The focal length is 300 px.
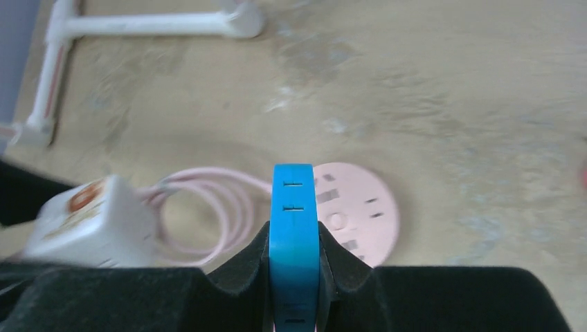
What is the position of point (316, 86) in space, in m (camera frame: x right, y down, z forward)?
(0.019, -0.088, 0.318)

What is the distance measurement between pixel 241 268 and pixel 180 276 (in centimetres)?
5.2

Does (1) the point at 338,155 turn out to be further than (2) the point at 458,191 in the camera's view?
Yes

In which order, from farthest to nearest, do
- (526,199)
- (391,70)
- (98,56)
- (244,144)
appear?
(98,56), (244,144), (391,70), (526,199)

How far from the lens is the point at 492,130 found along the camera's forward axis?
252 millimetres

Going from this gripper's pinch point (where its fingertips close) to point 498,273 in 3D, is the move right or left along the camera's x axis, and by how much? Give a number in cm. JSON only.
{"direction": "right", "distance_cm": 2.4}

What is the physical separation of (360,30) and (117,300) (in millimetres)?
328

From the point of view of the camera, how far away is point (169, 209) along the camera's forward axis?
377 millimetres

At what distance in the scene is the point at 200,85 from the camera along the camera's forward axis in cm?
38.0

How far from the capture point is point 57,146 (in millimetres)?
480

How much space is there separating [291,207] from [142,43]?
0.44 metres

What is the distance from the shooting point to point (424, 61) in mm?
279

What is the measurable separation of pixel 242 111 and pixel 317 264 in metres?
0.29

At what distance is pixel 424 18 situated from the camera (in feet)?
0.93

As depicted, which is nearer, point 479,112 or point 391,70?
point 479,112

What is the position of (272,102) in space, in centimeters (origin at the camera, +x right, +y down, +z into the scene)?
(-3.0, -7.6, 33.7)

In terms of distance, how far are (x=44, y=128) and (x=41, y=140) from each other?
20 mm

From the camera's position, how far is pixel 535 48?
0.25 metres

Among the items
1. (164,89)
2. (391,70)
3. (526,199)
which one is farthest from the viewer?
(164,89)

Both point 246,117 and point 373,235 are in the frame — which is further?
point 246,117

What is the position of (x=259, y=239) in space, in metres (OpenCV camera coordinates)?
(-0.014, 0.025, 0.108)

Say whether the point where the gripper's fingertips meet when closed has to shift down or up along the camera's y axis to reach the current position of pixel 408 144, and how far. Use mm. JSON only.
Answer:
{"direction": "up", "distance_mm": 50}

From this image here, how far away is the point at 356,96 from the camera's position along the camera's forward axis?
0.30 m

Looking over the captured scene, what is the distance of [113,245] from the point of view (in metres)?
0.20

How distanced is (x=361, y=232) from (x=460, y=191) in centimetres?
9.2

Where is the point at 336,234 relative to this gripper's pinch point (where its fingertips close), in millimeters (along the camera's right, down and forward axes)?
(35, 30, 115)

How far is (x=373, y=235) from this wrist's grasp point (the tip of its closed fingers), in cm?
12.9
